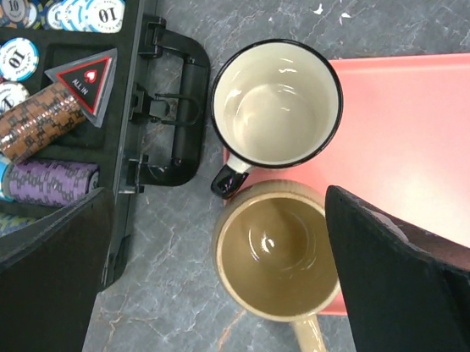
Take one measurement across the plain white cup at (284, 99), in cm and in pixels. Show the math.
Physical size ≈ 8.8 cm
Endpoints: (217, 132), (336, 75)
Size in the image = √((336 - 217)² + (132 - 75)²) = 132 px
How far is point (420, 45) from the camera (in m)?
0.331
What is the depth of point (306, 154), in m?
0.241
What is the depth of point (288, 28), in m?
0.350
